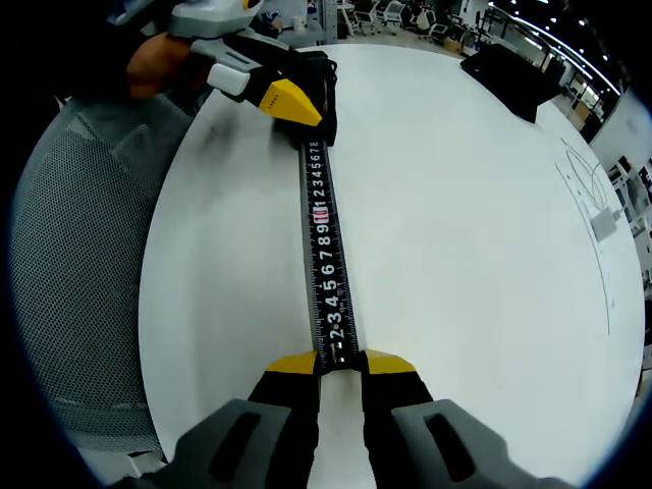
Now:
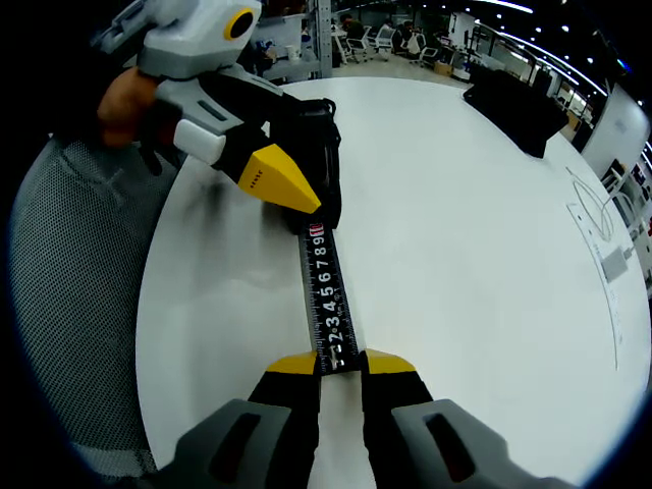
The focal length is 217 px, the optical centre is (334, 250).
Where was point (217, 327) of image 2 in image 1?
[224, 230]
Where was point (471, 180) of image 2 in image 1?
[458, 127]
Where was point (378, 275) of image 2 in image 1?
[368, 184]
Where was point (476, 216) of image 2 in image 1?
[460, 153]
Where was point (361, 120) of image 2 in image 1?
[360, 77]
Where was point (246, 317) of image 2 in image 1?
[251, 218]
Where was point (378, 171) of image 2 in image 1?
[372, 113]
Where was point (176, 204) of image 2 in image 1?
[191, 144]
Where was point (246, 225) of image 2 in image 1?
[255, 151]
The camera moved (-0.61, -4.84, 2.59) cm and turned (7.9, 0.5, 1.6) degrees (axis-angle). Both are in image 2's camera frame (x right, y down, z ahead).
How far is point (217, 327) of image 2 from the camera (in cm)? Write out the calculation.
Same point in image 1: (224, 230)
Lens distortion: too large to triangulate
Depth by eye ≈ 13.4 cm
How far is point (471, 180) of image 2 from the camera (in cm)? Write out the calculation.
Same point in image 1: (458, 127)
Lens distortion: too large to triangulate
Depth by eye ≈ 19.9 cm
